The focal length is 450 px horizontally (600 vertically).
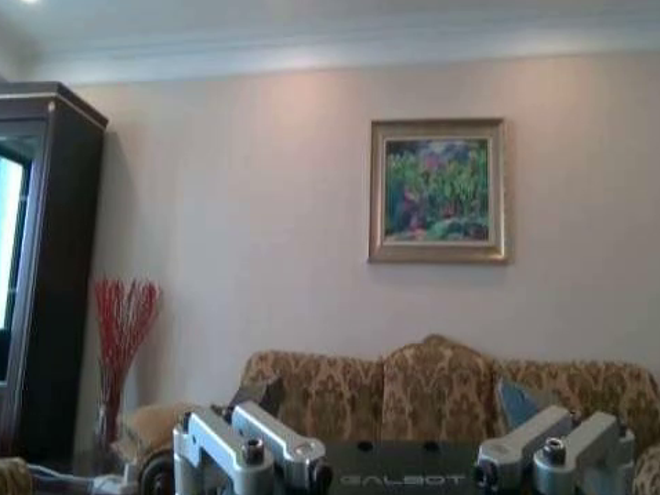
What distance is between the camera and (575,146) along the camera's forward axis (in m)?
2.521

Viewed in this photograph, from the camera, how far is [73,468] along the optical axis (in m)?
2.277

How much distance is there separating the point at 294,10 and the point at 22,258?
1.894 meters

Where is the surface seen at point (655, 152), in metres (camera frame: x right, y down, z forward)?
(1.856, -0.408, 2.412)

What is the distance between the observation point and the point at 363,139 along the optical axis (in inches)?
110.11

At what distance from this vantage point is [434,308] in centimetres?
257.6

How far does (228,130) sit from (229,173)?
8.74 inches

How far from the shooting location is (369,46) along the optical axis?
2.850 m

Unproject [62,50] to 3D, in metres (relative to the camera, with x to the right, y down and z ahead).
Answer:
(-1.883, -1.049, 3.306)

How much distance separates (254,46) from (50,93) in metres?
1.214

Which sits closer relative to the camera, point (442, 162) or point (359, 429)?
point (359, 429)

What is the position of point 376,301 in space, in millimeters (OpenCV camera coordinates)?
(277, 240, 2652)

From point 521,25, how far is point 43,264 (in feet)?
9.821

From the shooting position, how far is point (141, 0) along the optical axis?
2.818 metres

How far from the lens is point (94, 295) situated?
3.033 meters

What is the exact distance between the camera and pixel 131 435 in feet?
7.495

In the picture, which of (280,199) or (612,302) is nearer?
(612,302)

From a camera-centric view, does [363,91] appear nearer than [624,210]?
No

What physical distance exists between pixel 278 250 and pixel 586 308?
5.927 feet

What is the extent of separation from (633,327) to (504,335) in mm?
680

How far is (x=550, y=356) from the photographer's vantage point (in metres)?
2.387
